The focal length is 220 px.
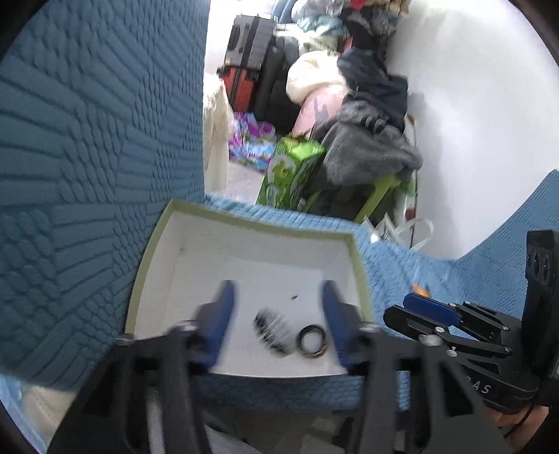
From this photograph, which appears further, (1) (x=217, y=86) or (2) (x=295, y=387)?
(1) (x=217, y=86)

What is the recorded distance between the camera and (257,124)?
1.281 metres

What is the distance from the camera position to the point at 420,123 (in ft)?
2.563

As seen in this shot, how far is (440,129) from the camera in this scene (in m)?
0.668

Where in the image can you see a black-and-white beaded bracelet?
[272,331]

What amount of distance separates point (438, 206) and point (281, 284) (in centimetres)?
74.7

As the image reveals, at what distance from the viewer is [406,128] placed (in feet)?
2.625

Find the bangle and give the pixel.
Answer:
(312, 345)

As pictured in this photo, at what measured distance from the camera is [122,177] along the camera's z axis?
129 mm

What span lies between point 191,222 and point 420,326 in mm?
262

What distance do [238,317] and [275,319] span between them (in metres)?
0.051

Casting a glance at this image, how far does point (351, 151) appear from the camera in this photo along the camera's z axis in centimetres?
66.7

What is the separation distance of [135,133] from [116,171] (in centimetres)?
3.7

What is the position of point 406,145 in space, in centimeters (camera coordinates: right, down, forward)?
(42.7, -27.5, 60.4)

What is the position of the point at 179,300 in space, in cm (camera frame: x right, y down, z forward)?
(-13.5, 10.0, 26.0)

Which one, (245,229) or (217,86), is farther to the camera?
(217,86)

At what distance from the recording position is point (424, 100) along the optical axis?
736 mm

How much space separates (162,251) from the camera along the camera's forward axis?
0.219 metres

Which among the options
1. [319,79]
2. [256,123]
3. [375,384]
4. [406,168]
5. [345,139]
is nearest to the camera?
[375,384]
